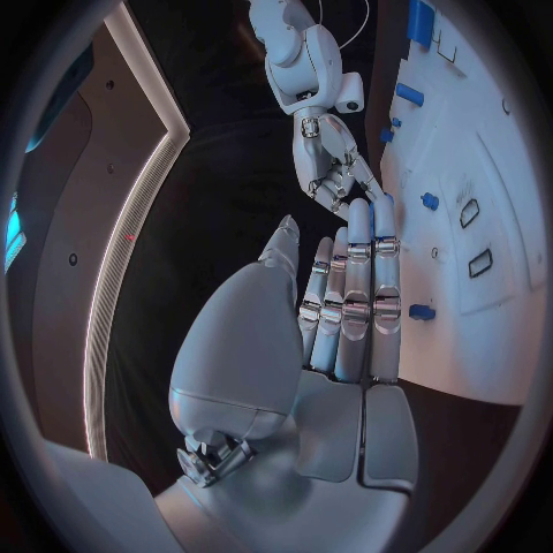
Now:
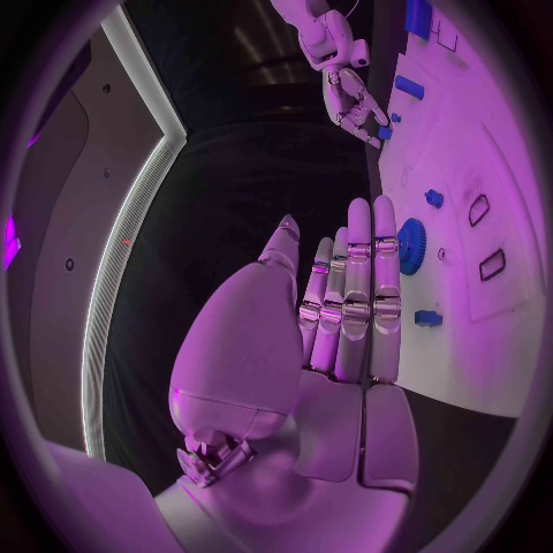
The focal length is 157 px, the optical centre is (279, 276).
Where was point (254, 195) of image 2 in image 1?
[256, 192]
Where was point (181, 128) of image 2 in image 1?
[184, 125]
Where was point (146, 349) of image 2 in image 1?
[149, 344]
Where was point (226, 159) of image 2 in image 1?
[229, 157]
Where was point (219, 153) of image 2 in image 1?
[222, 151]
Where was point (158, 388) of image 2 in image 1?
[160, 382]
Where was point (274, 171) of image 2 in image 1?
[277, 169]
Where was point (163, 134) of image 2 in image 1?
[166, 130]
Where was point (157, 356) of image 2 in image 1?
[159, 350]
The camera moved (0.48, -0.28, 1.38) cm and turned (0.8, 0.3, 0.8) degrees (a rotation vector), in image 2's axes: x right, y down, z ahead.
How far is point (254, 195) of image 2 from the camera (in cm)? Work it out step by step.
Same point in image 1: (256, 192)
Lens distortion: too large to triangulate
Estimated depth ≈ 74.4 cm
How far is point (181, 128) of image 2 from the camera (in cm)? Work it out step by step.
Same point in image 1: (184, 125)
Lens distortion: too large to triangulate
Estimated depth ≈ 92.8 cm
